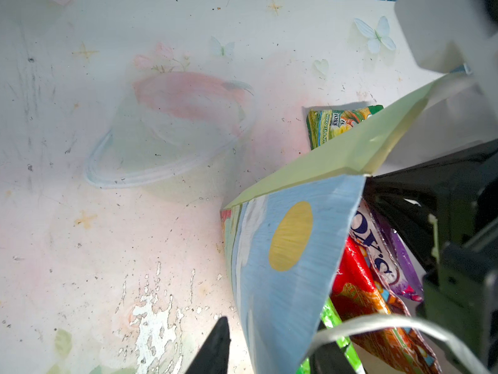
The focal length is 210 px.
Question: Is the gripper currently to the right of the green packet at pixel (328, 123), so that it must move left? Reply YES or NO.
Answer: NO

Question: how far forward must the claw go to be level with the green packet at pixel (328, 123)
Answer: roughly 11.5 in

